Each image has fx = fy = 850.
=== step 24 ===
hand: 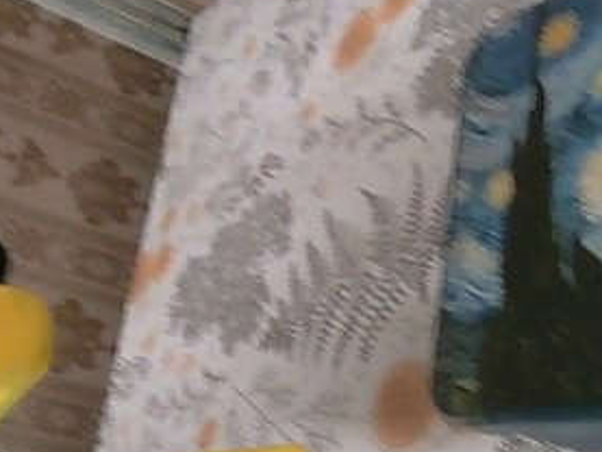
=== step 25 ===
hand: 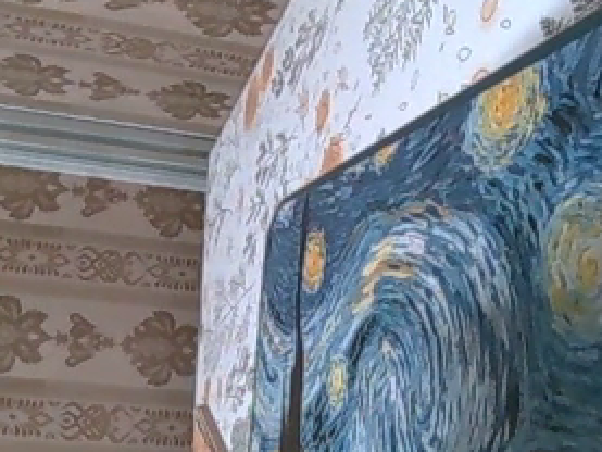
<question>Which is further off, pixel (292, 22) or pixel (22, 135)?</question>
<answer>pixel (22, 135)</answer>
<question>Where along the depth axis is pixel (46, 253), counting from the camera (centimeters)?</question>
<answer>76.1 centimeters</answer>
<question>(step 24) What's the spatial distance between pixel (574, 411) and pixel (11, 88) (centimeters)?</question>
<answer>68.3 centimeters</answer>
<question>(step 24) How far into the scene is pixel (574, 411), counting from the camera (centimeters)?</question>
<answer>20.1 centimeters</answer>
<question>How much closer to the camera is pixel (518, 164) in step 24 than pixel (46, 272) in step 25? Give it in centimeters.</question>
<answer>50.8 centimeters</answer>
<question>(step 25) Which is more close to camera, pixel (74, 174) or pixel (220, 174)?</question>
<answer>pixel (220, 174)</answer>
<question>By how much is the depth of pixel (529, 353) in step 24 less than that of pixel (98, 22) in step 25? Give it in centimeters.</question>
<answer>41.5 centimeters</answer>
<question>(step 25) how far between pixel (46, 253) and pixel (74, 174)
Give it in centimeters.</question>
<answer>8.1 centimeters</answer>
